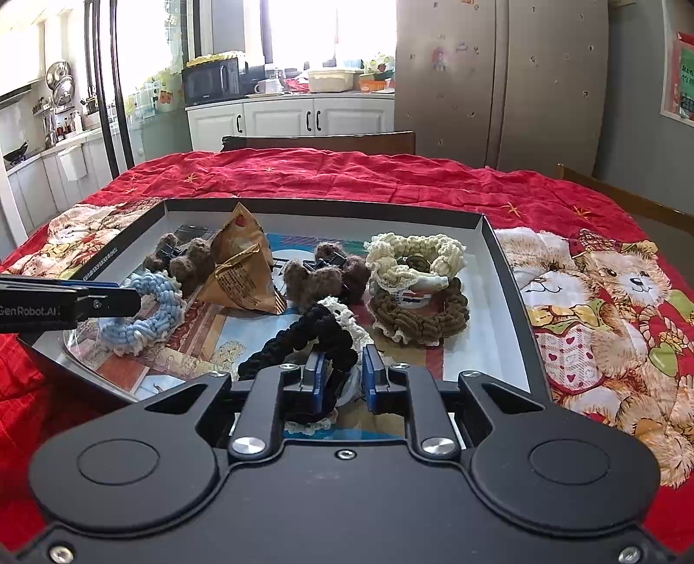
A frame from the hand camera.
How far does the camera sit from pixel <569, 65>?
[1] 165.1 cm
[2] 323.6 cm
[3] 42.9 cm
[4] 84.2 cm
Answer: [4] 84.2 cm
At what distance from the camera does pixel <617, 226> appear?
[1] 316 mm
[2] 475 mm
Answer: [1] 316 mm
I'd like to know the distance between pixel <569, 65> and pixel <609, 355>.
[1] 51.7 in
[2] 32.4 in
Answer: [1] 51.7 in
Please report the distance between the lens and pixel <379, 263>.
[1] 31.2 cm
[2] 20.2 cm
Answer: [2] 20.2 cm
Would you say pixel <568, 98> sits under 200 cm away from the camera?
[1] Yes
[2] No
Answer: [1] Yes
